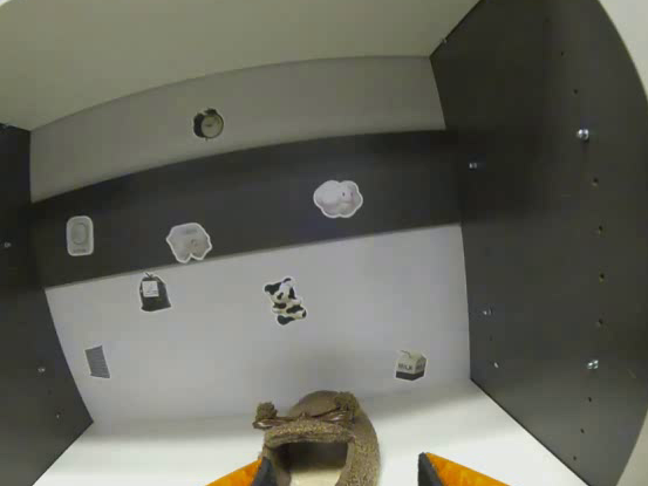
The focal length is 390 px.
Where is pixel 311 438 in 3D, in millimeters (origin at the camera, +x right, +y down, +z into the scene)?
(-11, 162, 240)

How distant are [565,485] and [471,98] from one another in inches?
15.56

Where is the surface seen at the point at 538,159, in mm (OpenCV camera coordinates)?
(155, -74, 236)

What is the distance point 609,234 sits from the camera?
0.564 ft

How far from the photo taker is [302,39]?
343 mm

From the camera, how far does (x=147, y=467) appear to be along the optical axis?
0.292 metres

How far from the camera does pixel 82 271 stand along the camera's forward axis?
380 millimetres

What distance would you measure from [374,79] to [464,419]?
44.0 centimetres

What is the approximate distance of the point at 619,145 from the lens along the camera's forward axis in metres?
0.151

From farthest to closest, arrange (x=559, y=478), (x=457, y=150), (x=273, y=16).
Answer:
(x=457, y=150), (x=273, y=16), (x=559, y=478)

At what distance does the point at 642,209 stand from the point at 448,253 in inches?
10.71

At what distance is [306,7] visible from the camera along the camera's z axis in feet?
0.913

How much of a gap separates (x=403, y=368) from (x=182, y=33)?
475mm

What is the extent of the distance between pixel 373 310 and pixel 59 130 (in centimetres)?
46.8

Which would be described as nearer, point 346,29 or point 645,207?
point 645,207

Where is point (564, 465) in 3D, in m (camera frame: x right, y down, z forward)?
(0.195, 0.197, 0.203)

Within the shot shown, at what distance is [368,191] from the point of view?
401 millimetres

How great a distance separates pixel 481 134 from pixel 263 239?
0.253 meters

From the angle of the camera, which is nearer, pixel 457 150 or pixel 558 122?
pixel 558 122

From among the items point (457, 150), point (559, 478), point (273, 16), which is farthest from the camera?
point (457, 150)

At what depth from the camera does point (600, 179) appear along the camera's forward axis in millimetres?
173

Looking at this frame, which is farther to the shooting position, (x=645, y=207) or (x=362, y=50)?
(x=362, y=50)

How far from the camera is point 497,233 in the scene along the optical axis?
1.060 ft
